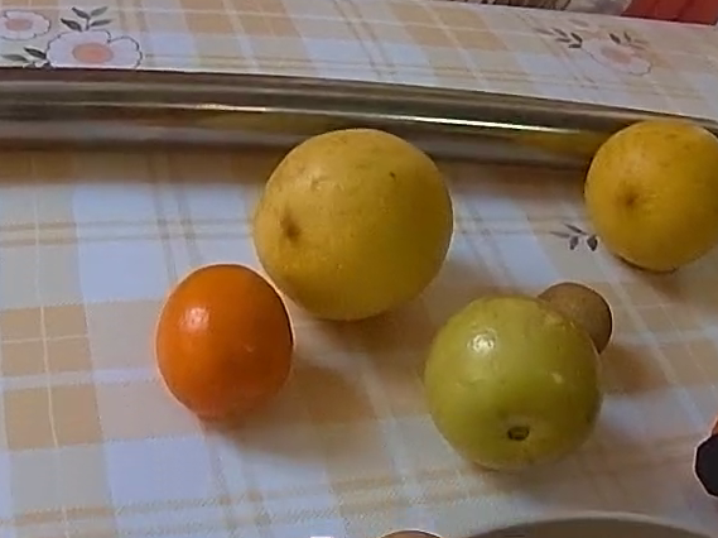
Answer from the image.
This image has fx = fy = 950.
### Estimate the real-world distance between the tangerine seen at (226,332) and the lemon seen at (352,224).
about 4.6 cm

### Width across the green apple, please.
about 4.5 cm

### Looking at the tangerine seen at (226,332), how wide is it?
about 3.5 cm

### how wide would u say the lemon seen at (352,224) is
about 5.6 cm

### From where this photo was taken, how far away is the lemon seen at (352,224)?
about 25.1 cm

